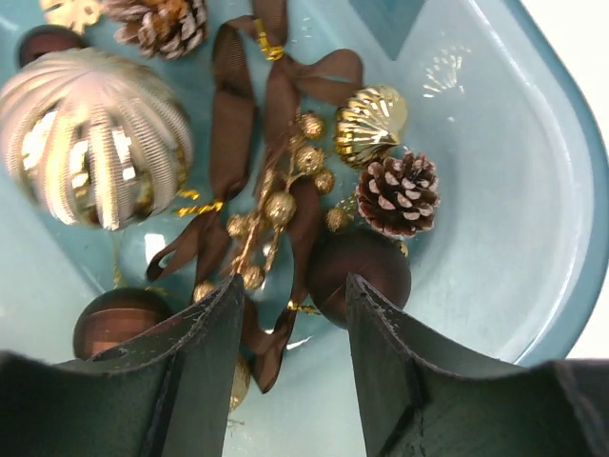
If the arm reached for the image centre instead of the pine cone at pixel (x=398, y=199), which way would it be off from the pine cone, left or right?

left

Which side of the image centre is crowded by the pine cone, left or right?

right

